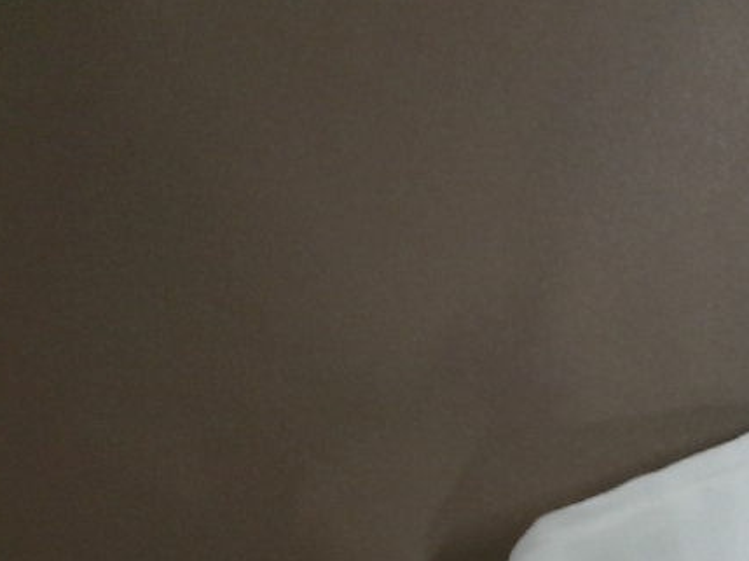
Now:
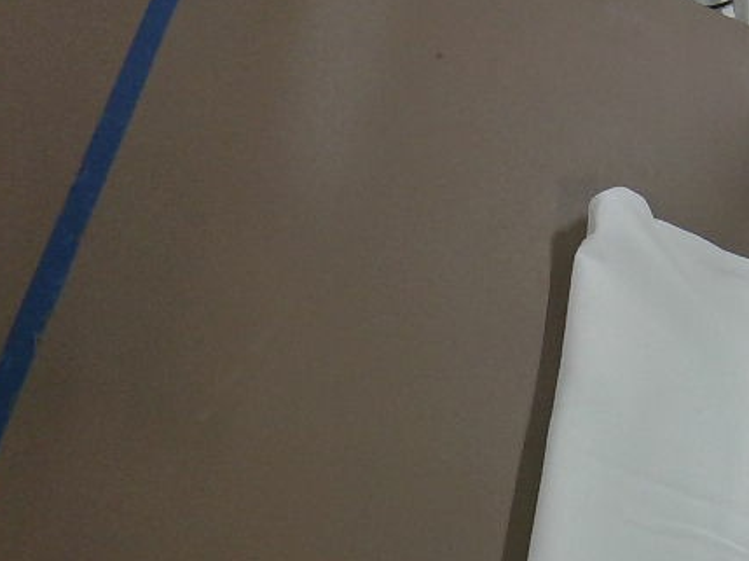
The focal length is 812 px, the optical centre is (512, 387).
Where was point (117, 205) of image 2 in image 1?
out of view
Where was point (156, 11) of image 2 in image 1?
out of view
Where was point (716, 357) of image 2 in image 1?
out of view
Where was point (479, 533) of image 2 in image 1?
out of view
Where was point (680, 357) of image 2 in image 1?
out of view
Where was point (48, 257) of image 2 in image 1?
out of view
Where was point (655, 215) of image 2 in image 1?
out of view
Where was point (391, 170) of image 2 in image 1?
out of view
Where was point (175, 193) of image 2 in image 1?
out of view
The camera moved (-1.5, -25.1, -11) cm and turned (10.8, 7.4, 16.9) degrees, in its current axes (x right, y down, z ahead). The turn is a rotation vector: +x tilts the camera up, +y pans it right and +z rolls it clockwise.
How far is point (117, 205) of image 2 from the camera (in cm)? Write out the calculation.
Same point in image 1: out of view, so can't triangulate
Depth: about 31.2 cm
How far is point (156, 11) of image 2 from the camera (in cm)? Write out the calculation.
Same point in image 1: out of view, so can't triangulate
Depth: about 34.1 cm
